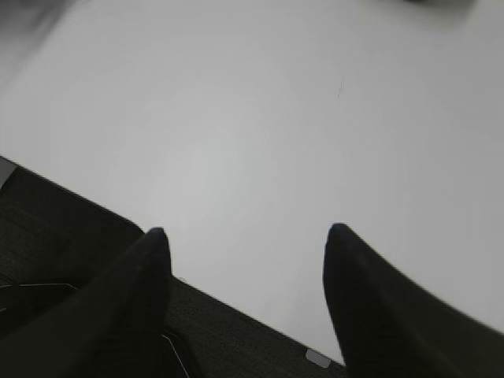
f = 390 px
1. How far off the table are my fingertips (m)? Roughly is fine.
0.20 meters
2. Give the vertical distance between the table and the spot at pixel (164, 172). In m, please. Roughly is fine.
0.00 meters
